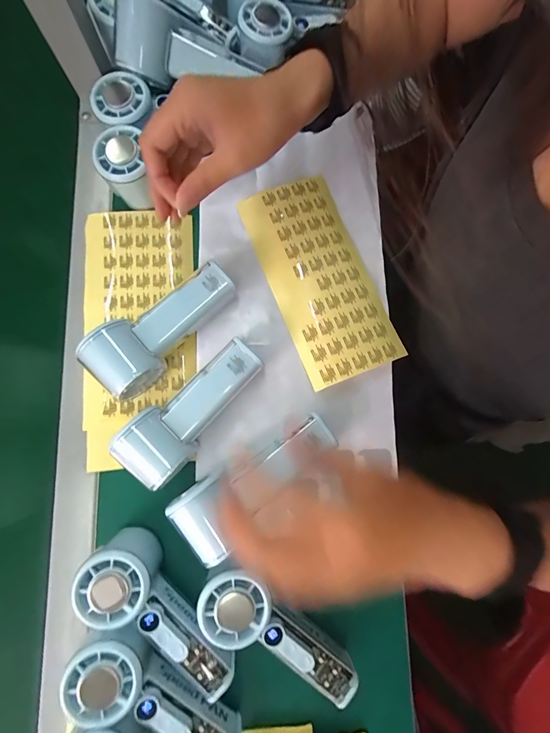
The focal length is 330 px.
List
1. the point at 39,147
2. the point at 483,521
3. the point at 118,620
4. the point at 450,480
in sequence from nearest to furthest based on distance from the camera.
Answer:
the point at 483,521 < the point at 118,620 < the point at 450,480 < the point at 39,147

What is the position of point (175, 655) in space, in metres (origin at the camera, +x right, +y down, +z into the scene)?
(-0.081, 0.235, 0.265)

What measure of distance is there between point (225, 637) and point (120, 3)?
0.572 metres

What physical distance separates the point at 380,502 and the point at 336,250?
0.257m

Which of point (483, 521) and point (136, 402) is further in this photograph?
point (136, 402)

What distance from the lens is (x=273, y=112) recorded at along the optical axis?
0.231 m

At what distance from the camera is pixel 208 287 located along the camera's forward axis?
0.309 meters

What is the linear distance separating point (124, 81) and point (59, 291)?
3.061ft

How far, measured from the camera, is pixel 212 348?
329 millimetres

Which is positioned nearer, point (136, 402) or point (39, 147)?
point (136, 402)

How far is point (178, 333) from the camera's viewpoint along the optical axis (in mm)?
306

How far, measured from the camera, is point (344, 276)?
0.340 metres

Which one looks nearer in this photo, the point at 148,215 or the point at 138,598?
the point at 138,598

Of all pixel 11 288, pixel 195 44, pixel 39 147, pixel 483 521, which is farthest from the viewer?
pixel 11 288

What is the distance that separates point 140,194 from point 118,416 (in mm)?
226

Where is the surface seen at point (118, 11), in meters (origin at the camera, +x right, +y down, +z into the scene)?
(-0.151, -0.344, 0.316)

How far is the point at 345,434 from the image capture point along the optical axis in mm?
328

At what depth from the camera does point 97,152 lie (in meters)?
0.309

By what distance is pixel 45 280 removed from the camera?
100.1 cm

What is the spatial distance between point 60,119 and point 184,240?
2.118 ft

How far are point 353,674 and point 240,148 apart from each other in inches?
16.97

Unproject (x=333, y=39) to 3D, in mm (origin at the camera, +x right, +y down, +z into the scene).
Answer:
(43, -239, 238)

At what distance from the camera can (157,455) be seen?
0.276 metres
